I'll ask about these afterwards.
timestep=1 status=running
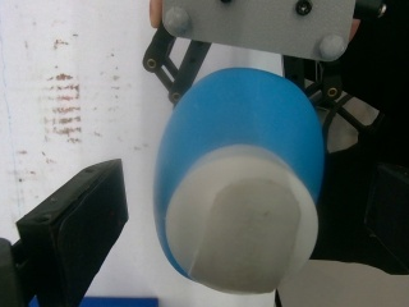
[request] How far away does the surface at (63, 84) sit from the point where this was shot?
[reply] 30.1cm
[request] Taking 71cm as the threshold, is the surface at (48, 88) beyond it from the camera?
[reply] No
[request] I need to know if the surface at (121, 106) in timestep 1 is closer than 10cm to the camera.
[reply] No
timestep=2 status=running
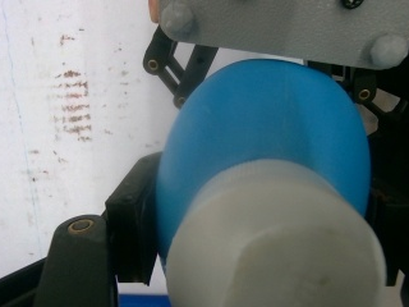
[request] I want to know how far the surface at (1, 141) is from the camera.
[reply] 30.8cm
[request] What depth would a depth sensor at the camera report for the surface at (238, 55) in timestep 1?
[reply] 29.8cm
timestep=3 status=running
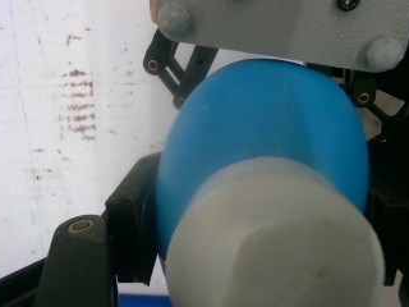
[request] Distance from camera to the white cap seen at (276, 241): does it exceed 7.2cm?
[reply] No
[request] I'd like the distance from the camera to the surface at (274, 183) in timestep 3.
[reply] 5.5cm
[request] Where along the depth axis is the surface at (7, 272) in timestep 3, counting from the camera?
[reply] 34.4cm
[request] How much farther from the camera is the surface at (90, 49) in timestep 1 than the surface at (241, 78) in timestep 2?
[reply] 21.6cm
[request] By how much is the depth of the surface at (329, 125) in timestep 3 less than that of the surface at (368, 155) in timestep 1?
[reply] 40.0cm
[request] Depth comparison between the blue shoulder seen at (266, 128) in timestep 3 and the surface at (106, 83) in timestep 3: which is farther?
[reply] The surface at (106, 83) in timestep 3
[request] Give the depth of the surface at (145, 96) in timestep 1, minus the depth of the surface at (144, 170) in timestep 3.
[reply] 21.1cm
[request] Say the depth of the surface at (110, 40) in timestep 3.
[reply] 28.7cm
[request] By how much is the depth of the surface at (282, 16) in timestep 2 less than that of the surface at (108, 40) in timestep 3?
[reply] 18.6cm
